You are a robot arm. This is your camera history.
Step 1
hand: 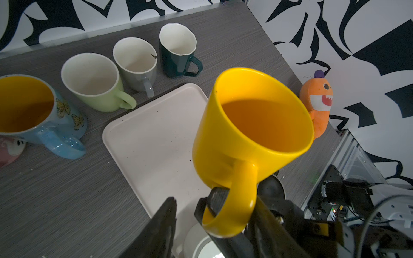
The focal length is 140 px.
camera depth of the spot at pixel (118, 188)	30.6 centimetres
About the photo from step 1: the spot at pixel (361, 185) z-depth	38.2 centimetres
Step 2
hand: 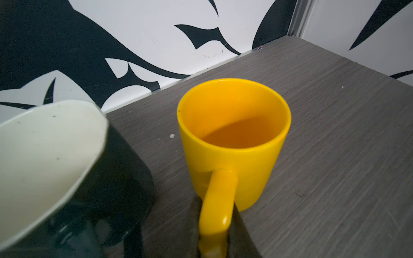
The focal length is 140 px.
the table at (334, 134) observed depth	20.5 centimetres
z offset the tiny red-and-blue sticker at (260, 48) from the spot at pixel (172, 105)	12.9 centimetres
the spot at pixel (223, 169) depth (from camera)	8.8 centimetres
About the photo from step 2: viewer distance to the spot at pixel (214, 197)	7.6 centimetres
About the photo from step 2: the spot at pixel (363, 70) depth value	28.6 centimetres
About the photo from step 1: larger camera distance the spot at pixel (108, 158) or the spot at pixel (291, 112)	the spot at pixel (108, 158)
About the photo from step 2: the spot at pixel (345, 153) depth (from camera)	18.8 centimetres
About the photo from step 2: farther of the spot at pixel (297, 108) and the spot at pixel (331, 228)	the spot at pixel (297, 108)
